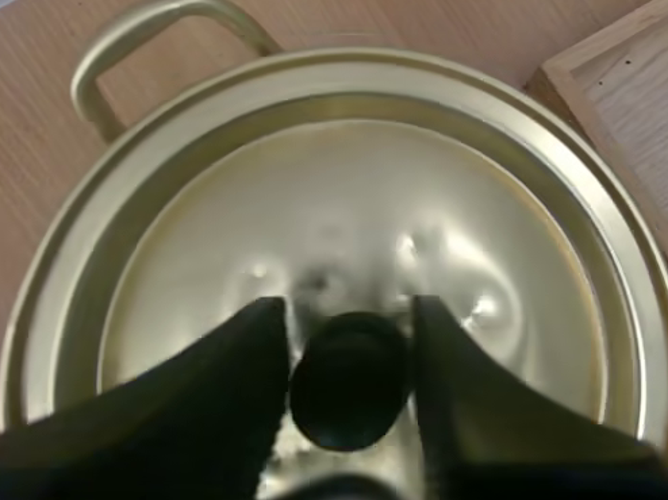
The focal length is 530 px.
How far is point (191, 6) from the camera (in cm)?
13.2
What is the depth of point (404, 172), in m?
0.147
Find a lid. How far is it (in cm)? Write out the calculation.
Location: (337, 180)
Edges: (52, 228), (663, 267)
Apparent size = √((663 - 52)² + (267 - 228)²) = 612 px
True size ≈ 16.2 cm
Depth = focal length × true size / apparent size = 530 × 16.2 / 612 = 14.0 cm
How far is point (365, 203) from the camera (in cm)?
14.3
